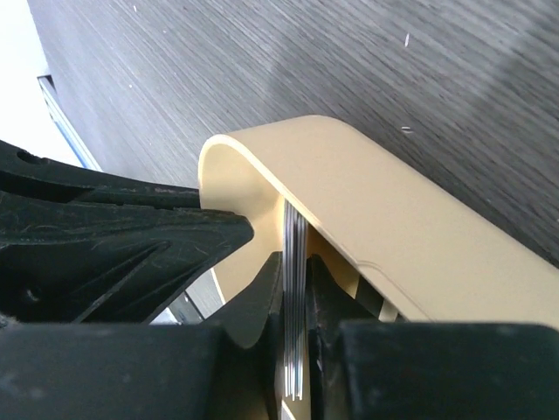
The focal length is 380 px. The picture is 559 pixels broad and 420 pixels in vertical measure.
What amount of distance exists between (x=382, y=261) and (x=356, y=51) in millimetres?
71

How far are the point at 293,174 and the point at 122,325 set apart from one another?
2.66 inches

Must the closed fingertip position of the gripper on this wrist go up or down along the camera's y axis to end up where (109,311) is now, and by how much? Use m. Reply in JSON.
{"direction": "down", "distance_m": 0.018}

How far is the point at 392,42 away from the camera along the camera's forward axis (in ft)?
0.34

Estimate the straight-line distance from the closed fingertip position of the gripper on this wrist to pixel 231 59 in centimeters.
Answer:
9.4

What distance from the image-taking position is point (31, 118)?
2.144 feet

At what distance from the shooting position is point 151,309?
6.02 inches

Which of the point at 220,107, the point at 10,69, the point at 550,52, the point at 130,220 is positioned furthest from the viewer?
the point at 10,69

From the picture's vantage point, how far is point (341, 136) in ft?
0.38

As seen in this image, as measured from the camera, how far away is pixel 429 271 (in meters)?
0.08

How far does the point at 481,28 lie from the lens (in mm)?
85

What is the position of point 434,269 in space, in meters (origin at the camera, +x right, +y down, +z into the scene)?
(0.033, 0.013, 0.078)

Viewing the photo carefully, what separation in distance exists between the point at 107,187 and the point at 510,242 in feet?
0.43

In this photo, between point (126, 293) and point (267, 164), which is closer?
point (267, 164)

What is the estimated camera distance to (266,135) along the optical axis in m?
0.11

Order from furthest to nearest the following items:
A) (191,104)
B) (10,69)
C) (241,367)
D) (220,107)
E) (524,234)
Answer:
(10,69) > (191,104) > (220,107) > (524,234) > (241,367)

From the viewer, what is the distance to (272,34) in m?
0.14

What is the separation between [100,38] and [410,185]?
0.976 ft

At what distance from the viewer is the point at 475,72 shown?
9.0 cm

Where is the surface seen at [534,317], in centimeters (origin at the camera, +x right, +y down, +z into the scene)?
(5.2, 2.2, 7.3)

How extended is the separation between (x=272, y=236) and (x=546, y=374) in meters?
0.14

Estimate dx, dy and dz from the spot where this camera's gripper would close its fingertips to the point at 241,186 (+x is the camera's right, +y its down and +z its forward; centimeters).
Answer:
(-2.1, -2.9, 0.1)

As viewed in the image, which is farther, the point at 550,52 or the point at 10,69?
the point at 10,69

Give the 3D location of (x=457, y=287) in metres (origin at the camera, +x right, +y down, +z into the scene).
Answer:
(0.037, 0.016, 0.076)

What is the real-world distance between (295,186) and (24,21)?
624 mm

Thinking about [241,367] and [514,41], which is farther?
[514,41]

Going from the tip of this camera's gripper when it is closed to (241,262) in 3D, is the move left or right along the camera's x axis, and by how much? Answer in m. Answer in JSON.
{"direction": "left", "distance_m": 0.023}
